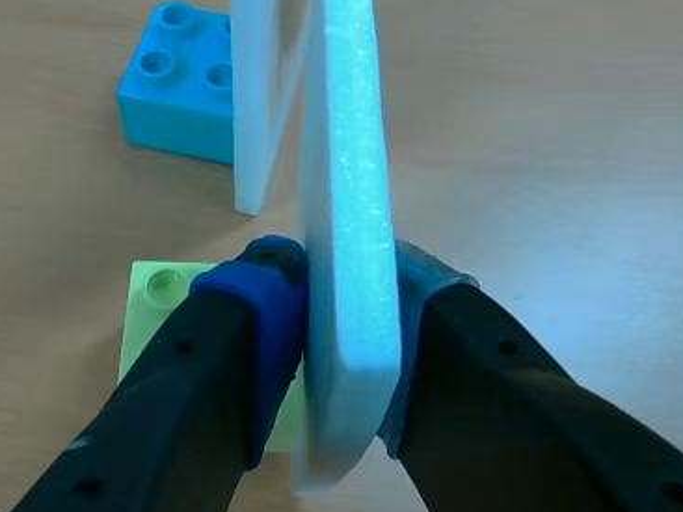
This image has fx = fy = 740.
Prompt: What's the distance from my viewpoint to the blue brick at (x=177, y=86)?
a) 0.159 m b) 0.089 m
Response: a

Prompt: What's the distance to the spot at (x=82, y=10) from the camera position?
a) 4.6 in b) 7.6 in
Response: b

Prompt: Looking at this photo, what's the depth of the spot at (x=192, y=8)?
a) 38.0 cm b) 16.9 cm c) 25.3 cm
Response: b

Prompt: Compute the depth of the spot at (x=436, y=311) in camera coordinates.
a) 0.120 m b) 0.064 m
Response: a

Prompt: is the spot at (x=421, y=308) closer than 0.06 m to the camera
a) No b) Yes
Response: a

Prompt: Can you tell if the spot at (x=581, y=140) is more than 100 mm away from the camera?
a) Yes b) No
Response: a

